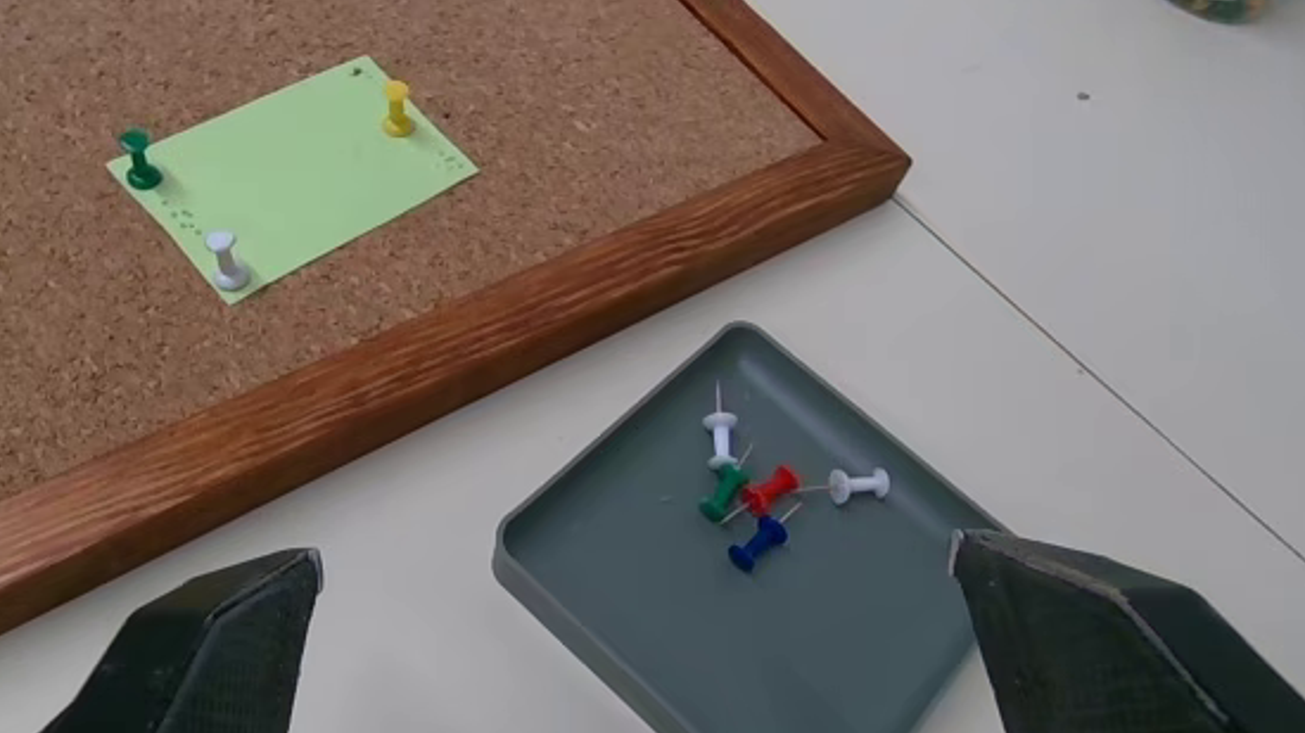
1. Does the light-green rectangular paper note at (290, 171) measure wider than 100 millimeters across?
No.
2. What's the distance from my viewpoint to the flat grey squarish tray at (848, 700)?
196 millimeters.
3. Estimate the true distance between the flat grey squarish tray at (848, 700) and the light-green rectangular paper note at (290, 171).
179 millimeters.
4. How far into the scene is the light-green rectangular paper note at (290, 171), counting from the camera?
228 millimeters.
